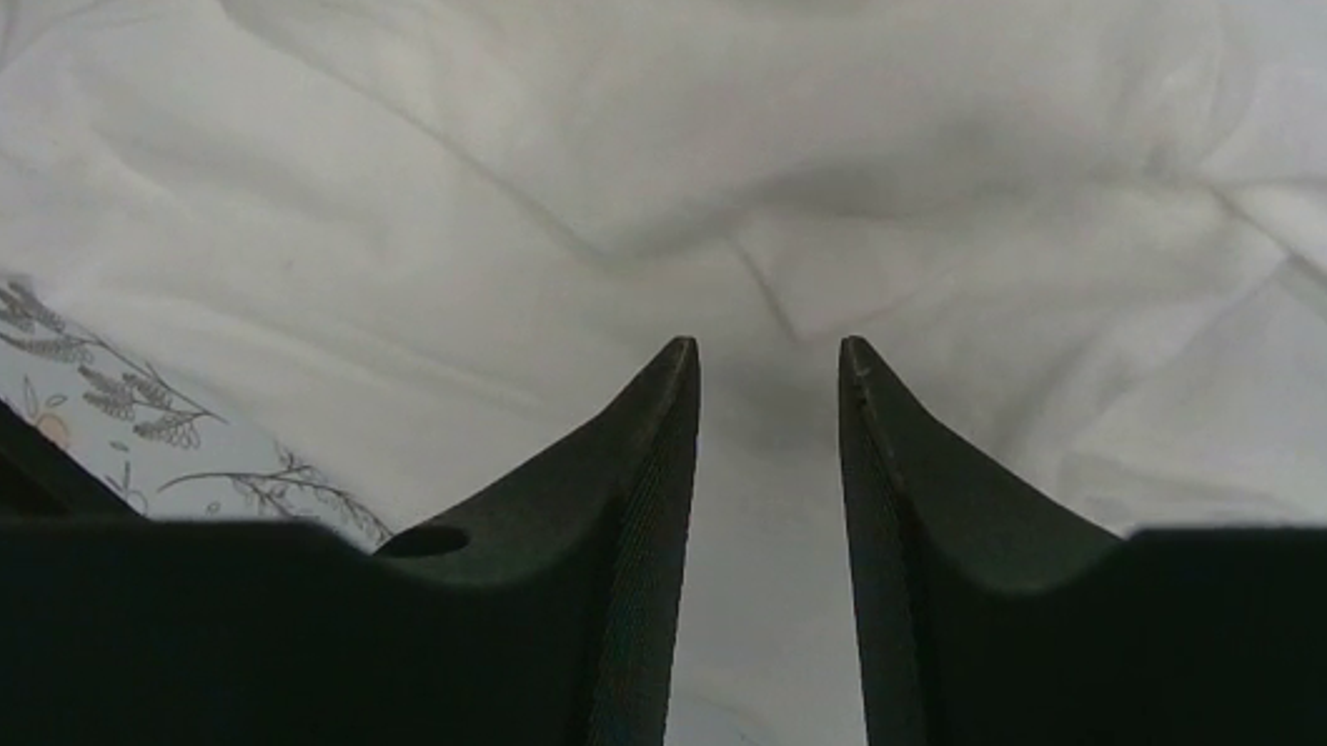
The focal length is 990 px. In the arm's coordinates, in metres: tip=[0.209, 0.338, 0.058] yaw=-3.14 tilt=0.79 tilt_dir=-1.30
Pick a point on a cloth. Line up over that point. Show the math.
Cloth: pixel (499, 6)
Going straight down, the gripper lands at: (826, 309)
Offset right in the image ≈ -0.068 m
Offset up in the image ≈ 0.060 m
Image right, in the arm's axes = (cos(yaw), sin(yaw)) = (cos(-3.14), sin(-3.14)) = (-1.000, -0.002)
Image up, in the arm's axes = (-sin(yaw), cos(yaw)) = (0.002, -1.000)
Move = offset right × image right + offset up × image up = -0.068 × (-1.000, -0.002) + 0.060 × (0.002, -1.000) = (0.068, -0.060) m
Target = tip + move = (0.209, 0.338) + (0.068, -0.060) = (0.277, 0.278) m
Distance to move = √(0.068² + (-0.060)²) = 0.091 m
Lined up already (within 0.02 m)? 0.091 ≥ 0.02, so no
